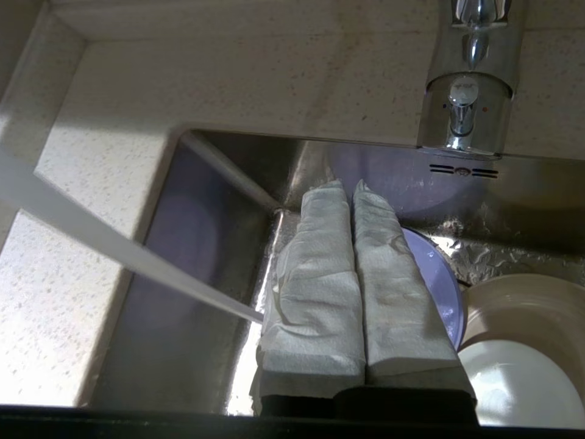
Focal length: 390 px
Measure the straight-line distance from the surface at 535,338 to the surface at 379,177.
A) 22.1 cm
B) 3.0 cm
C) 5.8 cm
D) 11.3 cm
A)
whats closer to the camera the surface at 340,153 or the surface at 199,349
A) the surface at 199,349
B) the surface at 340,153
B)
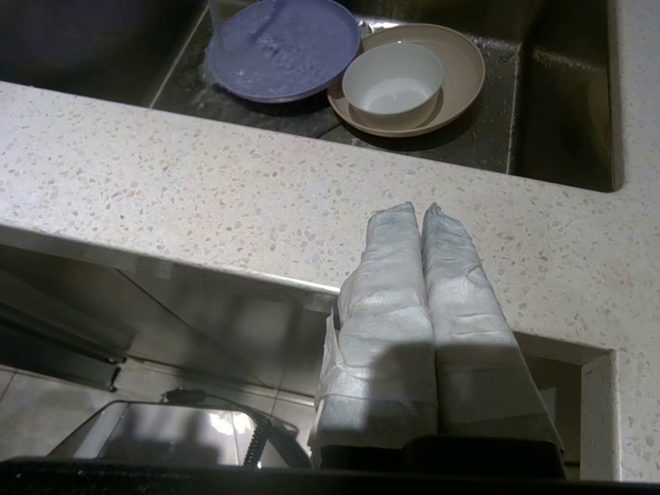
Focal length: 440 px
Measure the straight-line distance from the surface at 224,192 to the surface at 166,128.
A) 6.1 cm
B) 3.0 cm
C) 12.6 cm
A)
whats closer to the camera the surface at 606,445 or the surface at 171,231
A) the surface at 171,231
B) the surface at 606,445
B)
